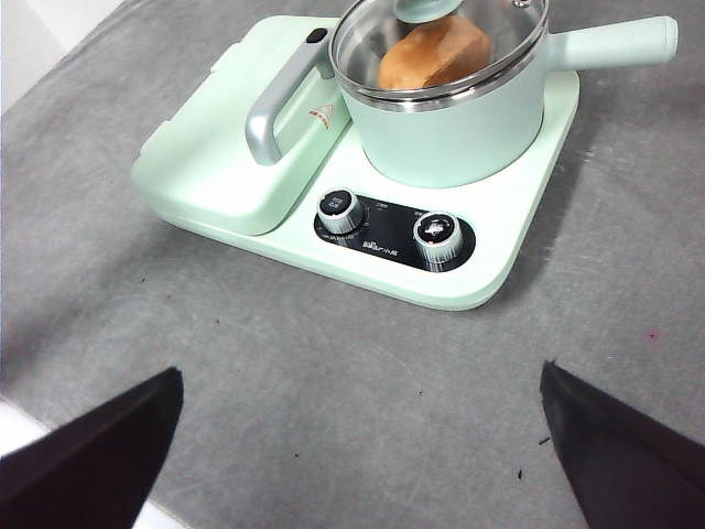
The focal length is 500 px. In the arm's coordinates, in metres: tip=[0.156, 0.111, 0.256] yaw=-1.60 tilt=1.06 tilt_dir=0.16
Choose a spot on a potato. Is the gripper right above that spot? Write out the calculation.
Potato: at (435, 52)
Where the gripper would land: below the image
Error right in the image ~ 0.025 m
Error up in the image ~ 0.286 m
Image right, in the arm's axes = (cos(yaw), sin(yaw)) = (cos(-1.60), sin(-1.60)) = (-0.029, -1.000)
Image up, in the arm's axes = (-sin(yaw), cos(yaw)) = (1.000, -0.029)
Move = error right * image right + error up * image up = 0.025 * (-0.029, -1.000) + 0.286 * (1.000, -0.029) = (0.285, -0.033) m
Goal = tip + move = (0.156, 0.111) + (0.285, -0.033) = (0.441, 0.078) m
Distance to move = sqrt(0.285**2 + (-0.033)**2) = 0.287 m
Lined up (within 0.02 m)? 0.287 >= 0.02, so no
